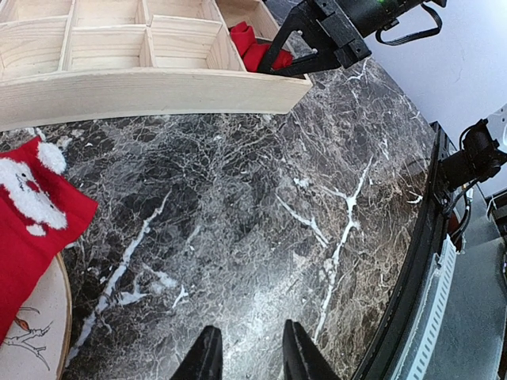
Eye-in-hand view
Question: Do the fingers need to come up or go down in the wrist cam's view to aim at the wooden divided tray @ <81, 59>?
Answer: up

Question: Is the wooden divided tray @ <81, 59> left or right of the robot hand?
Answer: left

Question: Along the gripper's pointing direction, how far is the fingertip plane from the wooden divided tray @ <81, 59>, in centimeters? Leave out the unit.
Answer: 17.8

Question: Under 6.1 centimeters from my fingertips to the round beige plate @ <34, 348>? Return a boolean.
Answer: false

